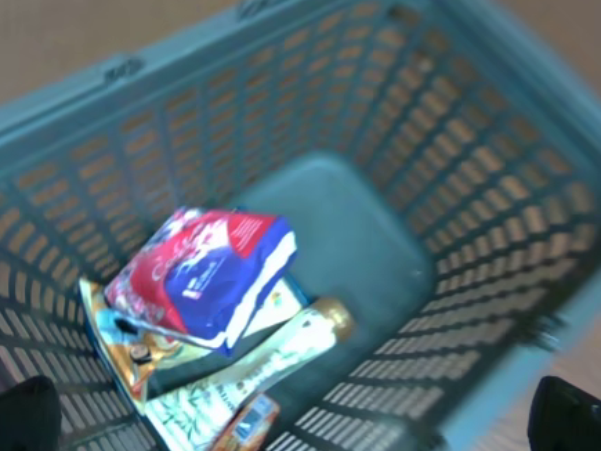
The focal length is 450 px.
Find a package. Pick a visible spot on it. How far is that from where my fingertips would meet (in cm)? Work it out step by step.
Where the fingertips would meet: pixel (282, 402), depth ≈ 9.5 cm
Package: pixel (191, 288), depth ≈ 36.6 cm
Forward = object depth − fingertip depth = 36.6 − 9.5 = 27.1 cm
Right of the fingertips ≈ -7.7 cm
Down from the fingertips ≈ 0.3 cm
Total distance = √(forward² + right² + down²) = √(27.1² + (-7.7)² + 0.3²) = 28.2 cm
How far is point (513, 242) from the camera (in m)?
0.408
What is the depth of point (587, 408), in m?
0.070
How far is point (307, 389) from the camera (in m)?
0.466
